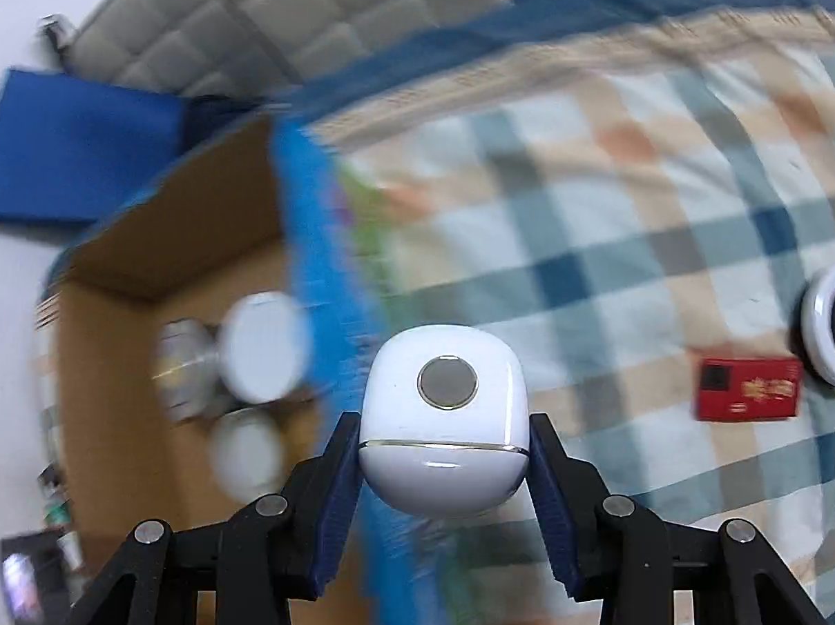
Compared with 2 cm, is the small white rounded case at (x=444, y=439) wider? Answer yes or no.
yes
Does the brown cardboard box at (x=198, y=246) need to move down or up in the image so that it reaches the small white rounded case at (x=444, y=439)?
down
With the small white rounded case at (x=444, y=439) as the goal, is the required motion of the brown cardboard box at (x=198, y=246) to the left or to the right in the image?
right
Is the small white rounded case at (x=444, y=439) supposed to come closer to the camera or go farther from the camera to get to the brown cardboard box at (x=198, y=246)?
farther
